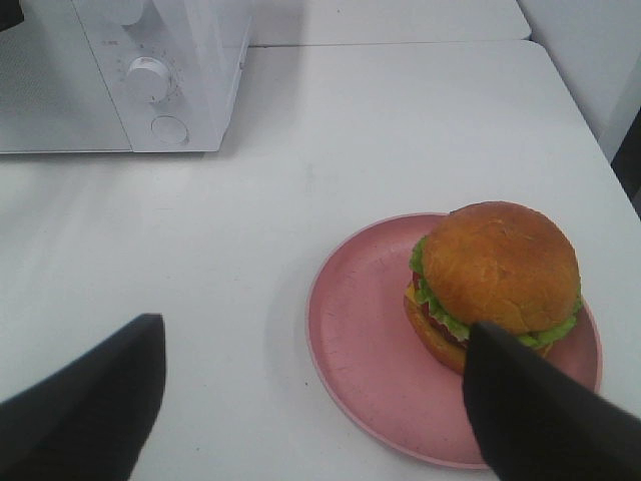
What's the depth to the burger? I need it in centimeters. 31.2 cm.
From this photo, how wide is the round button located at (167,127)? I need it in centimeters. 3.5 cm.
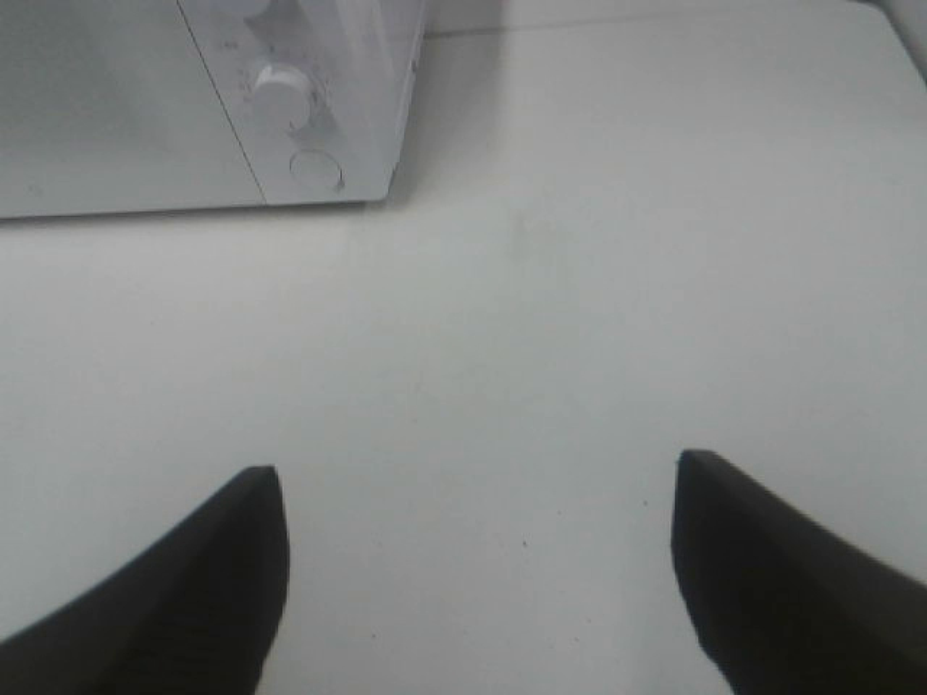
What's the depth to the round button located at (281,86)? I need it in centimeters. 44.2 cm.
